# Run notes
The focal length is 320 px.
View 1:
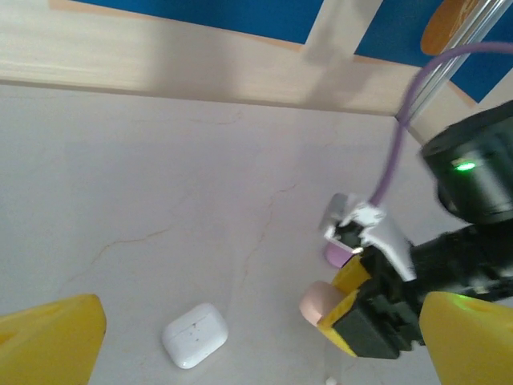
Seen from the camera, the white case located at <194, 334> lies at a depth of 29.1 cm.
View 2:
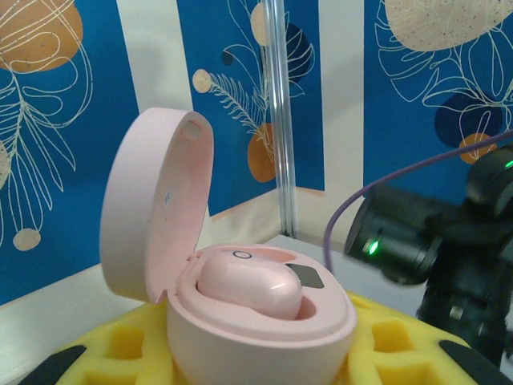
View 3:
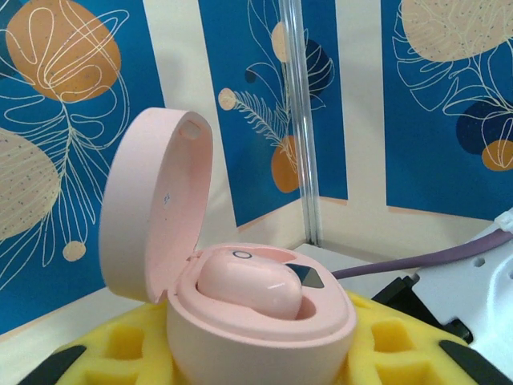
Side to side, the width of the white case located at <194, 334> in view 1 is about 5.8 cm.
